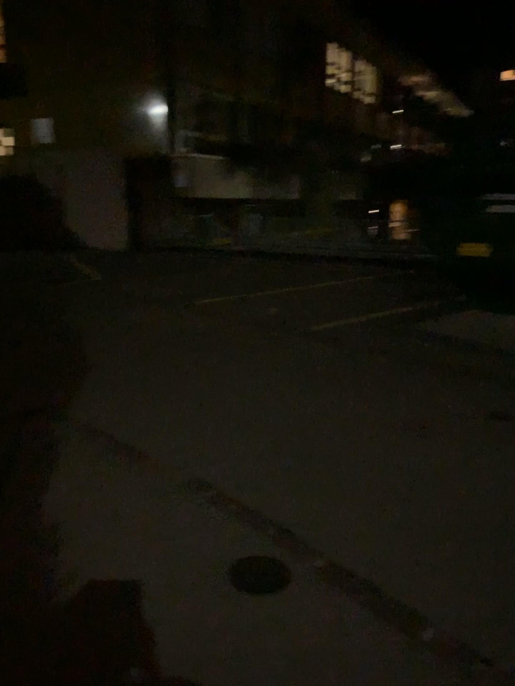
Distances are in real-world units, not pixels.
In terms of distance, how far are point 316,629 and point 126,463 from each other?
1720 mm

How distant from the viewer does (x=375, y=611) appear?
226 centimetres

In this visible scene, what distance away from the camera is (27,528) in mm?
2742

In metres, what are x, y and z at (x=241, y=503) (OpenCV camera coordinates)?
(-0.08, 0.90, 3.04)

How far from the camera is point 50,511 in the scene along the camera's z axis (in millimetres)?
2889

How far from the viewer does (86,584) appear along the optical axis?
7.62ft

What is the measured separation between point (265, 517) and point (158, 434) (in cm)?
130

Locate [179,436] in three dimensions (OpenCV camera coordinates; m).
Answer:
(-0.53, 0.70, 3.93)

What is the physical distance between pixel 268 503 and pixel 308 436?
3.27 ft

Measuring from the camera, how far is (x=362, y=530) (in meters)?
2.82

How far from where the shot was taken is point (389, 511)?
301cm

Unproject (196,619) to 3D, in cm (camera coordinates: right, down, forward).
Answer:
(-23, 107, 217)

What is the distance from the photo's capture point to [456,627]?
7.17 ft

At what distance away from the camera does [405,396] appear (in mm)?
4938

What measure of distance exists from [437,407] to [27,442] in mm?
3135

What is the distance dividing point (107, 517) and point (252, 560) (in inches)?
30.8

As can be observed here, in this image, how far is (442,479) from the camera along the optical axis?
11.1 ft
